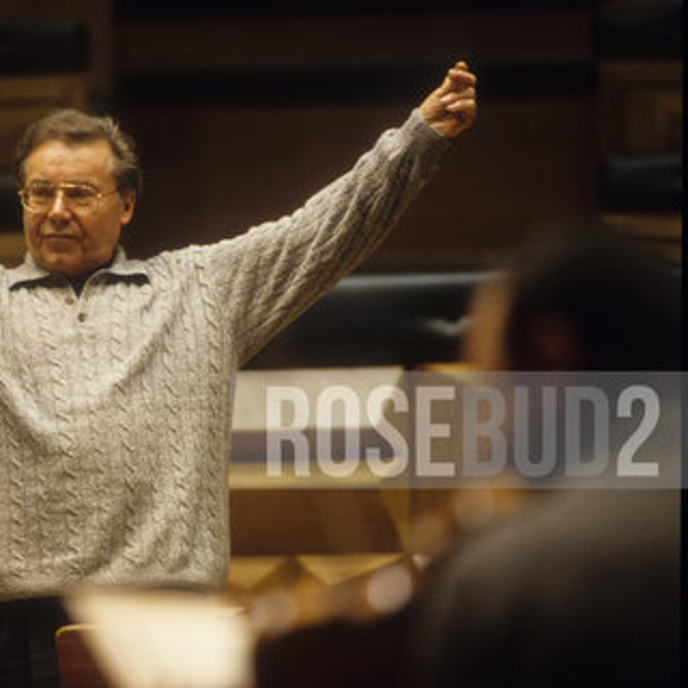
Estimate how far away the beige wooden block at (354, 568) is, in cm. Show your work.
Endpoints: (296, 558), (401, 555)
Physical span ≈ 16.1 cm
Span in pixels = √((401 - 296)² + (558 - 555)²) = 105 px
Focal length ≈ 5060 px
Distance from the camera = focal length · physical span / span in pixels = 5060 · 16.1 / 105 = 775.9 cm
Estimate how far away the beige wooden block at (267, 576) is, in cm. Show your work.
Endpoints: (229, 575), (297, 573)
Physical span ≈ 10.5 cm
Span in pixels = √((297 - 229)² + (575 - 573)²) = 68 px
Distance from the camera = focal length · physical span / span in pixels = 5060 · 10.5 / 68 = 781.3 cm
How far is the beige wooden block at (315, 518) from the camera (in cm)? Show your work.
Endpoints: (230, 523), (394, 520)
Physical span ≈ 25.1 cm
Span in pixels = √((394 - 230)² + (523 - 520)²) = 164 px
Distance from the camera = focal length · physical span / span in pixels = 5060 · 25.1 / 164 = 774.4 cm
